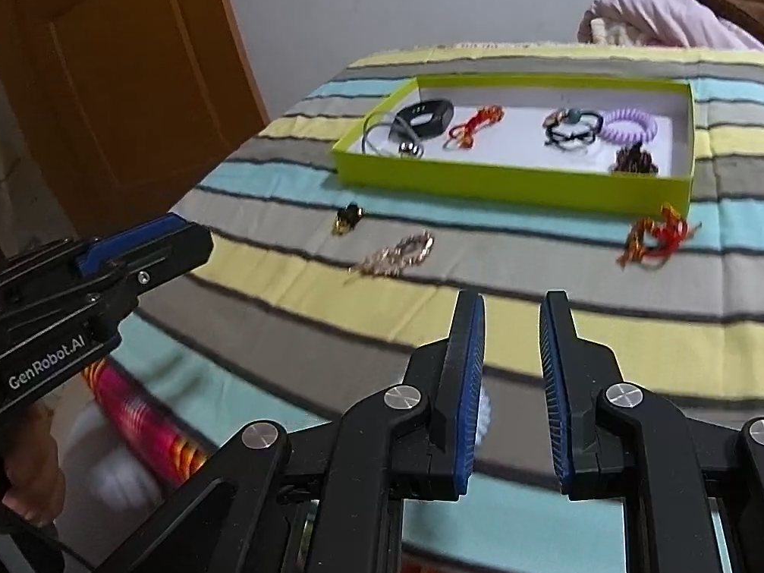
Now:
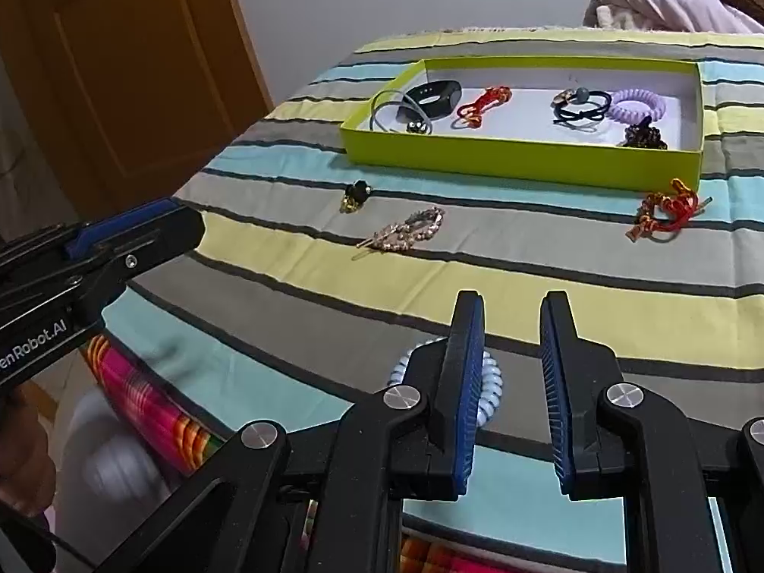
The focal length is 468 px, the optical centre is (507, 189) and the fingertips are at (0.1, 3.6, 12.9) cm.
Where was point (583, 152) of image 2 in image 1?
[574, 176]
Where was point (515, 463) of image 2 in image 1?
[505, 492]
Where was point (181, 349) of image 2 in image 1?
[175, 370]
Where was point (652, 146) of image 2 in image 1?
[643, 170]
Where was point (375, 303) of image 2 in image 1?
[367, 329]
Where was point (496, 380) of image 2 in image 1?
[484, 408]
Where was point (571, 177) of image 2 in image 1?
[562, 201]
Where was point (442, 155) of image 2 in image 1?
[434, 177]
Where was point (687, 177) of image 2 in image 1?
[677, 203]
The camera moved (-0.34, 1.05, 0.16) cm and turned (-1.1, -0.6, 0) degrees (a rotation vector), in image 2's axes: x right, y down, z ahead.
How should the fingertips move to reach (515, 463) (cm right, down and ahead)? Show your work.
Same point in image 1: (505, 492)
Lens distortion: too large to triangulate
Depth: about 16.9 cm
Right of the camera: about 0.3 cm
Down from the camera: about 11.3 cm
Offset = (right, down, depth) - fingertips = (0.3, 11.3, 16.9) - (0.1, 3.6, 12.9) = (0.2, 7.7, 4.0) cm
Would closing now pinch that exact spot? no
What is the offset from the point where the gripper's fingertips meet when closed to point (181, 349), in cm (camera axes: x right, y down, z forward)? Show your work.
Same point in image 1: (175, 370)
Lens distortion: too large to triangulate
Depth: about 23.0 cm
Right of the camera: about -20.6 cm
Down from the camera: about 10.1 cm
Offset = (right, down, depth) - fingertips = (-20.6, 10.1, 23.0) - (0.1, 3.6, 12.9) = (-20.7, 6.5, 10.1) cm
Would closing now pinch that exact spot? no
